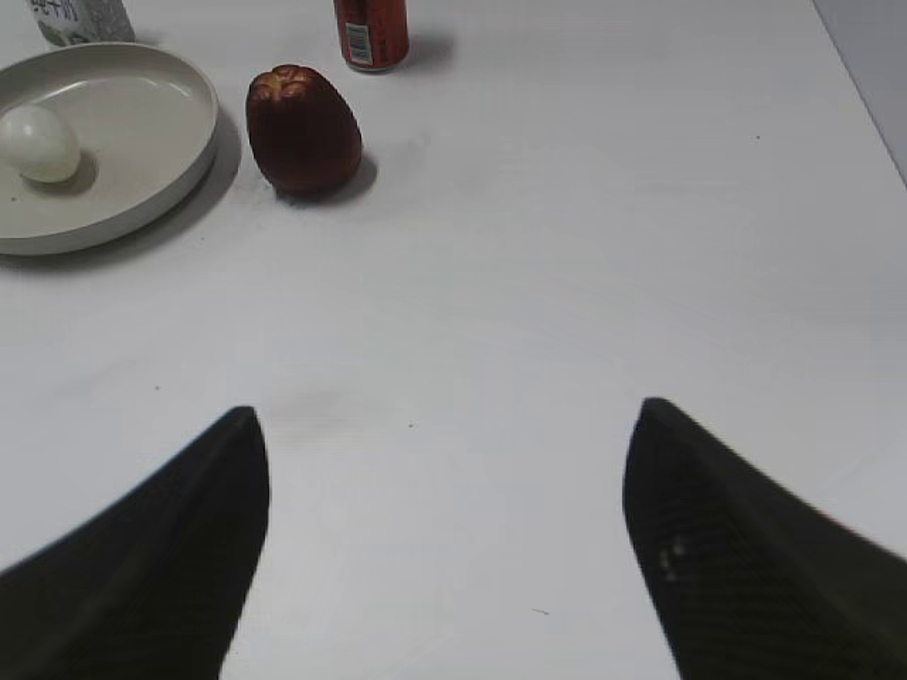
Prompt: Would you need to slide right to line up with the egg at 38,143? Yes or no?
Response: No.

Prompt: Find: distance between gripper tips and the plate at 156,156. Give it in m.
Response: Roughly 0.432 meters.

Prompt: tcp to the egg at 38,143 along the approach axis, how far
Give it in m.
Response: Roughly 0.353 meters.

